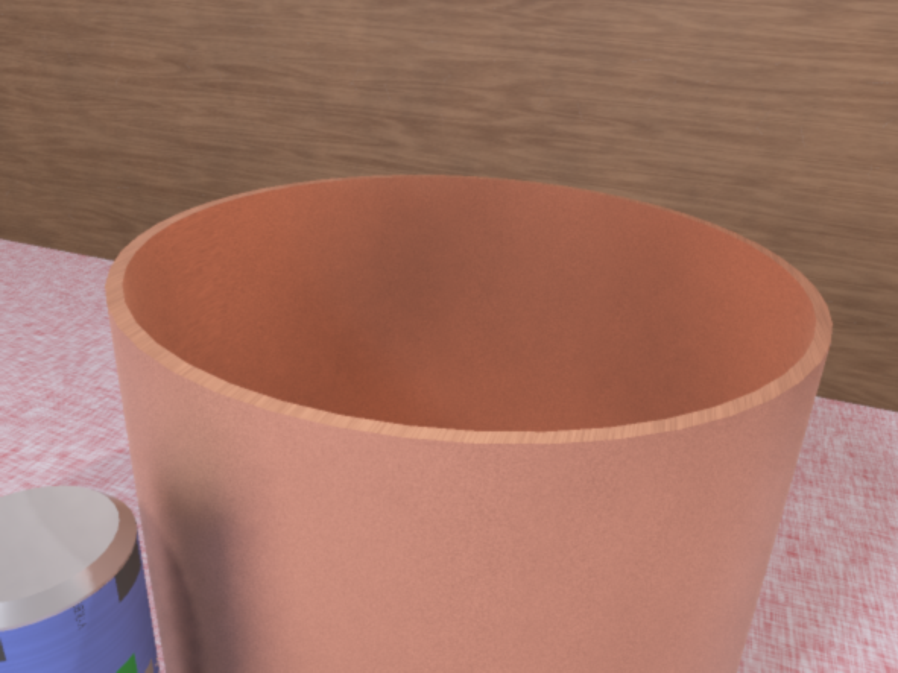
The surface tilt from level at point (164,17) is 90°.
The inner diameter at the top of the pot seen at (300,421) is 9.2 inches.
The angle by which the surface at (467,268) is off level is 90°.
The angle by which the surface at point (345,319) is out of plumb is 0°.
